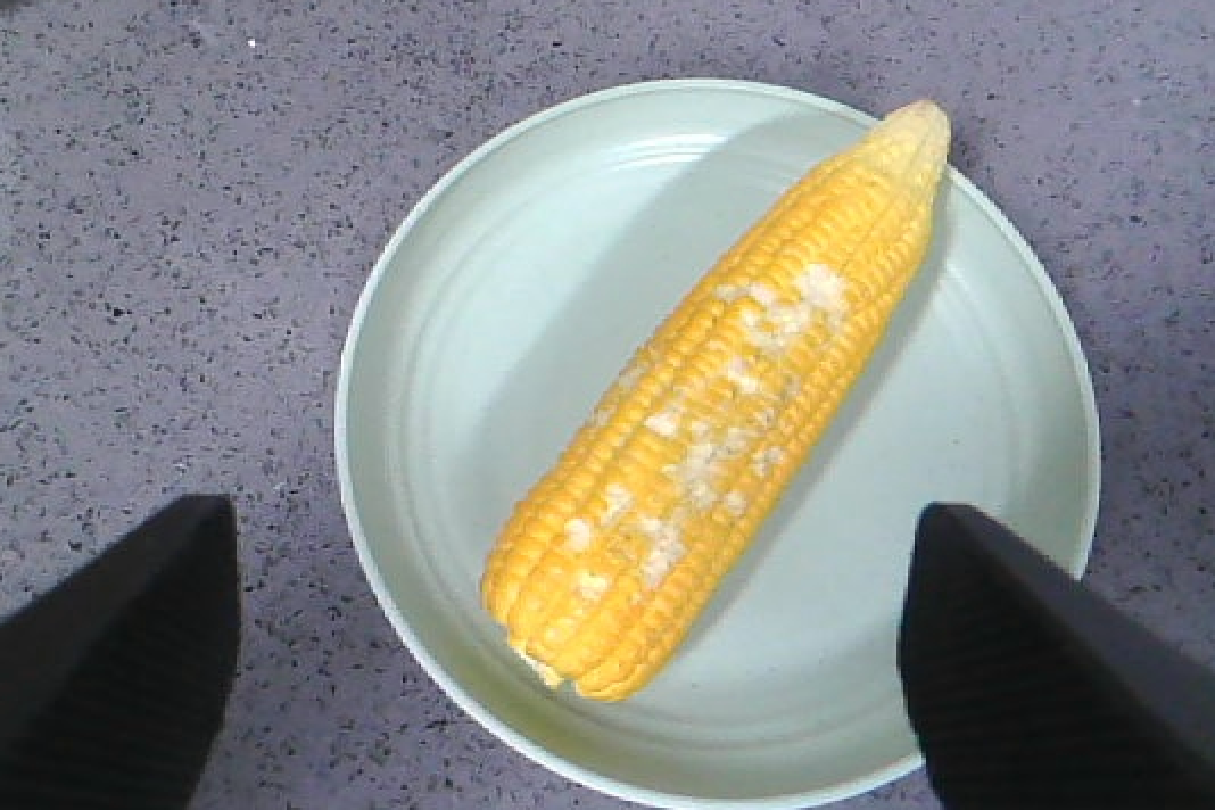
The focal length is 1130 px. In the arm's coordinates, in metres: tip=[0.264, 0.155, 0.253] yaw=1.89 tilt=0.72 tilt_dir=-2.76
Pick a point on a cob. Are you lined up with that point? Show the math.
Cob: at (720, 417)
Where the gripper would land, going straight down: (599, 649)
Gap right in the image ≈ 0.027 m
Gap up in the image ≈ 0.051 m
Image right, in the arm's axes = (cos(yaw), sin(yaw)) = (cos(1.89), sin(1.89)) = (-0.314, 0.949)
Image up, in the arm's axes = (-sin(yaw), cos(yaw)) = (-0.949, -0.314)
Move = gap right * image right + gap up * image up = 0.027 * (-0.314, 0.949) + 0.051 * (-0.949, -0.314) = (-0.057, 0.010) m
Goal = tip + move = (0.264, 0.155) + (-0.057, 0.010) = (0.207, 0.165) m
Distance to move = sqrt((-0.057)^2 + 0.010^2) = 0.058 m
Lined up (within 0.02 m)? 0.058 >= 0.02, so no
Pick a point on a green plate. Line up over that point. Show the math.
Green plate: at (517, 294)
Where the gripper would land, going straight down: (599, 649)
Gap right in the image ≈ -0.025 m
Gap up in the image ≈ 0.098 m
Image right, in the arm's axes = (cos(yaw), sin(yaw)) = (cos(1.89), sin(1.89)) = (-0.314, 0.949)
Image up, in the arm's axes = (-sin(yaw), cos(yaw)) = (-0.949, -0.314)
Move = gap right * image right + gap up * image up = -0.025 * (-0.314, 0.949) + 0.098 * (-0.949, -0.314) = (-0.085, -0.054) m
Goal = tip + move = (0.264, 0.155) + (-0.085, -0.054) = (0.179, 0.101) m
Distance to move = sqrt((-0.085)^2 + (-0.054)^2) = 0.101 m
Lined up to begin with (within 0.02 m)? 0.101 >= 0.02, so no
